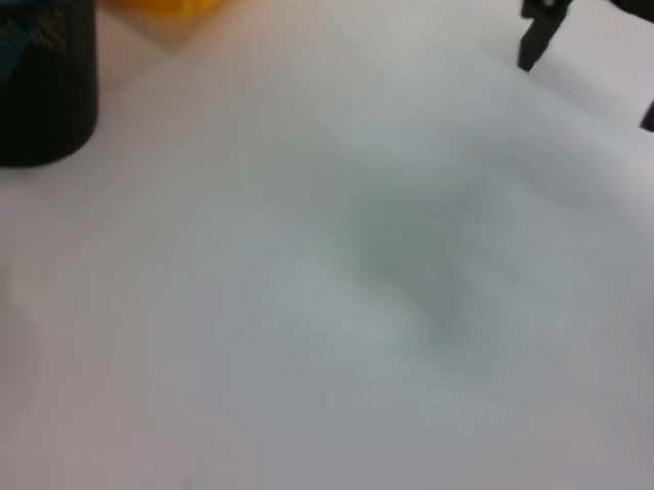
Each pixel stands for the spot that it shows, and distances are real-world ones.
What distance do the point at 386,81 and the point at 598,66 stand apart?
193 mm

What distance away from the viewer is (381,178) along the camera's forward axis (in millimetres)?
380

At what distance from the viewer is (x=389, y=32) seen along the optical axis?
0.446 metres

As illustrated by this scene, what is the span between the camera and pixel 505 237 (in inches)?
15.21

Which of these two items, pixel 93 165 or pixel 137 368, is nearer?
pixel 137 368

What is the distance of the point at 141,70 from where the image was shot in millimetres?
366

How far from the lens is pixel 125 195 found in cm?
32.5

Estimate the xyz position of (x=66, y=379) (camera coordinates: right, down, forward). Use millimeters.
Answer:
(-110, 57, 273)

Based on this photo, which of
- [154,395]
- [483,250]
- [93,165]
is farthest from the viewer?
[483,250]

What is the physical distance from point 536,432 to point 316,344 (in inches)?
4.95

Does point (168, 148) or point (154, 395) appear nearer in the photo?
point (154, 395)

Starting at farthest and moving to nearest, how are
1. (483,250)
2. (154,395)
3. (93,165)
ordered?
(483,250) > (93,165) > (154,395)

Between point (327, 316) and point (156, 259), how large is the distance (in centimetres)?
9.1

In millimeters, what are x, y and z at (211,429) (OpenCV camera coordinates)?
(-49, 82, 281)

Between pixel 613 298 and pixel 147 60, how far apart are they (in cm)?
31.7

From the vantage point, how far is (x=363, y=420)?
0.303 metres

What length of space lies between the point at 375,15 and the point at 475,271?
20.5 centimetres

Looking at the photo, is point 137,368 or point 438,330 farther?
point 438,330

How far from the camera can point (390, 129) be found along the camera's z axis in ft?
1.317

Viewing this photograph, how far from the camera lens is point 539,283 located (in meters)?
0.377

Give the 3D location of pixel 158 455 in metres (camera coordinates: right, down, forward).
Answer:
(-0.069, 0.090, 0.270)

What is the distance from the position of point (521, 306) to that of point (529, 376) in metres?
0.042

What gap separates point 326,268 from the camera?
0.338m
